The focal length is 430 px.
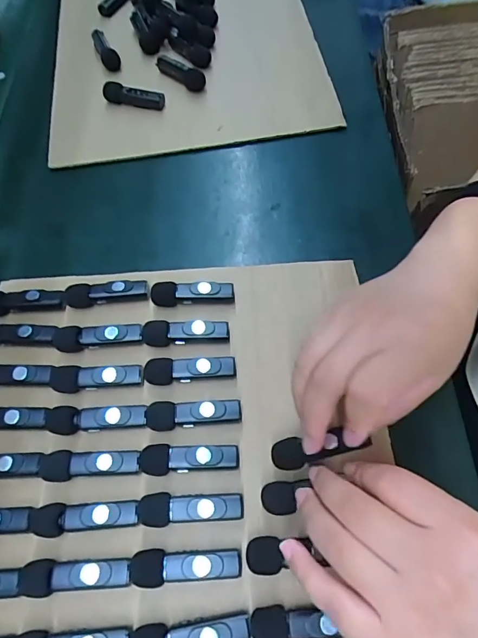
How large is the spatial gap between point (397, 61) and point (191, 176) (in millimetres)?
427

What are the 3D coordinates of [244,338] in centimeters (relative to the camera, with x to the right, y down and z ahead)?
(0.4, 1.5, 32.8)

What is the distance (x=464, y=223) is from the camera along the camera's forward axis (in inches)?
11.48

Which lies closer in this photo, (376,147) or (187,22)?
(376,147)

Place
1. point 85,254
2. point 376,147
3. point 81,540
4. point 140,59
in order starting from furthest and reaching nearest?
point 140,59, point 376,147, point 85,254, point 81,540

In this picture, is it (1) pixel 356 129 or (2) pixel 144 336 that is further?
(1) pixel 356 129

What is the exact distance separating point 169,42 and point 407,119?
338 millimetres

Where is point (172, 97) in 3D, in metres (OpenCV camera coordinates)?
(-0.070, -0.233, 0.451)

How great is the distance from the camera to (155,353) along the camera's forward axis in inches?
12.75

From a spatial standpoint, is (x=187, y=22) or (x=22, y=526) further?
(x=187, y=22)

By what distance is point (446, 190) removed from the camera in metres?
0.489

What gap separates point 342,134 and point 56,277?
0.996ft

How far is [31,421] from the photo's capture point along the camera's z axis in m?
0.296

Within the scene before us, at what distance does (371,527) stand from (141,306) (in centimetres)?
22.7

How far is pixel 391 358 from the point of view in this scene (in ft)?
0.737

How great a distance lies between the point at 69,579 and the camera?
9.78 inches

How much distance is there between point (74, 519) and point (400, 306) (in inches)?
9.26

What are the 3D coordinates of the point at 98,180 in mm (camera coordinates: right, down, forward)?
(-133, -131, 405)

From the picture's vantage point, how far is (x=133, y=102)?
1.466 feet

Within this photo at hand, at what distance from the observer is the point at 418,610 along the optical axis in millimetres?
182

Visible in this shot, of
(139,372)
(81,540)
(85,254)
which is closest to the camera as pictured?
(81,540)

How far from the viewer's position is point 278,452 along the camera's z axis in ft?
0.922

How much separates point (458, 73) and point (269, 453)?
0.607 meters
